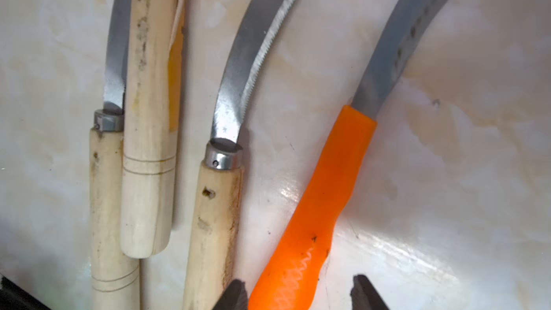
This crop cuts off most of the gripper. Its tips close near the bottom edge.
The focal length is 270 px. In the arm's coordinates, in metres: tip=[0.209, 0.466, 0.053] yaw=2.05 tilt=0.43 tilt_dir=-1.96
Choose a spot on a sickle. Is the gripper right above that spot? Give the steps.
Sickle: at (315, 227)
Spot straight below the gripper: (317, 260)
Error right in the image: about -0.001 m
Error up in the image: about 0.013 m
Image right, in the arm's axes = (cos(yaw), sin(yaw)) = (cos(2.05), sin(2.05)) = (-0.461, 0.887)
Image up, in the arm's axes = (-sin(yaw), cos(yaw)) = (-0.887, -0.461)
Move = error right * image right + error up * image up = -0.001 * (-0.461, 0.887) + 0.013 * (-0.887, -0.461) = (-0.011, -0.007) m
New position = tip + move = (0.209, 0.466) + (-0.011, -0.007) = (0.198, 0.459) m
Length of the move = sqrt((-0.011)^2 + (-0.007)^2) = 0.013 m
Lined up (within 0.02 m)? 0.013 < 0.02, so yes
